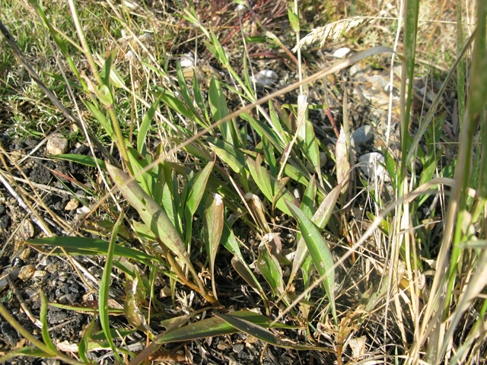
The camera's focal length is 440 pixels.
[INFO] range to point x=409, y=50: 26cm
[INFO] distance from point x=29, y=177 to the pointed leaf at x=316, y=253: 29cm
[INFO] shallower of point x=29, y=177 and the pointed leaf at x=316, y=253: the pointed leaf at x=316, y=253
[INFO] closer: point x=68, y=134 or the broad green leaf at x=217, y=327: the broad green leaf at x=217, y=327
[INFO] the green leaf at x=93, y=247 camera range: 31cm
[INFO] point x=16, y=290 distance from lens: 37cm
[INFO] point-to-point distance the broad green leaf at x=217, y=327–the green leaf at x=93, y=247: 11cm
